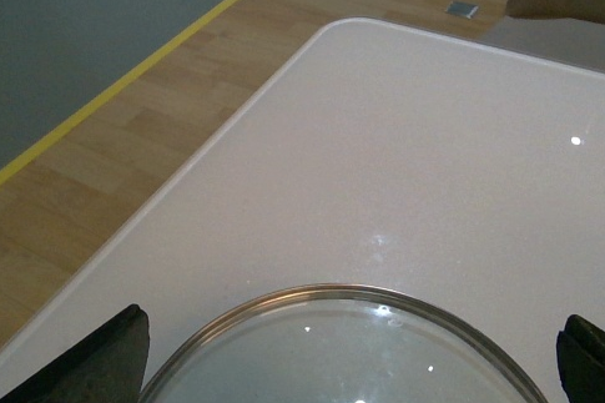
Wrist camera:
What's the approach-axis offset to the lid at pixel [322, 398] from the fingertips, in meters?
Answer:
0.116 metres.
